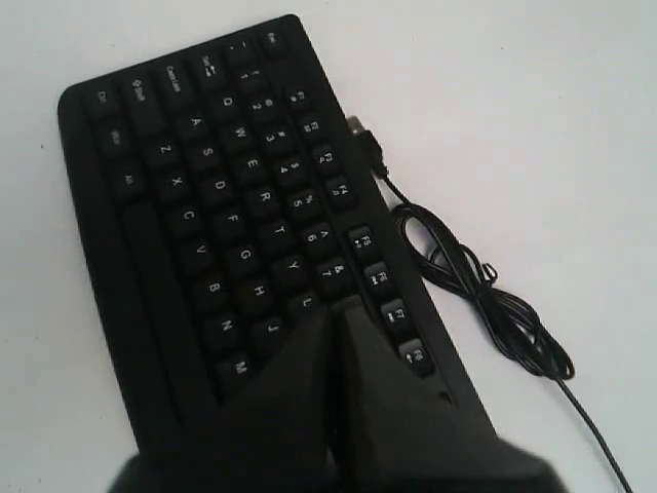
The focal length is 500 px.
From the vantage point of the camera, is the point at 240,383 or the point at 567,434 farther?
the point at 567,434

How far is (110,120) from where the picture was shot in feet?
0.853

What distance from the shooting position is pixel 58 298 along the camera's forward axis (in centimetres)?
24.9

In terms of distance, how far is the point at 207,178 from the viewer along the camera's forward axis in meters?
0.252

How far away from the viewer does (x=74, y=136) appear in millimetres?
261

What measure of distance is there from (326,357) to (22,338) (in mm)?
212

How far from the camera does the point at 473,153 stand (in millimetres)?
289

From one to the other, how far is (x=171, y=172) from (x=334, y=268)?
9.4 cm

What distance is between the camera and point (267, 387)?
0.254 ft

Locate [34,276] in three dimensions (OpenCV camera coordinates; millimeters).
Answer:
(-145, 25, 252)

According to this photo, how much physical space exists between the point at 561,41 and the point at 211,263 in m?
0.252

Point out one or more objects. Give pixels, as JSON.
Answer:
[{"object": "coiled keyboard cable", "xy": [472, 297]}]

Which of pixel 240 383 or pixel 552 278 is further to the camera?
pixel 552 278

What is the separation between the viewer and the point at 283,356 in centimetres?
8.9

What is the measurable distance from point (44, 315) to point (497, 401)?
22.1 centimetres

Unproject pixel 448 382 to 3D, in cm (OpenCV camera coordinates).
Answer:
(5.3, 6.9, 22.6)

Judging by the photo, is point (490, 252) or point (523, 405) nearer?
point (523, 405)

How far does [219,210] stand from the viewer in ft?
0.814
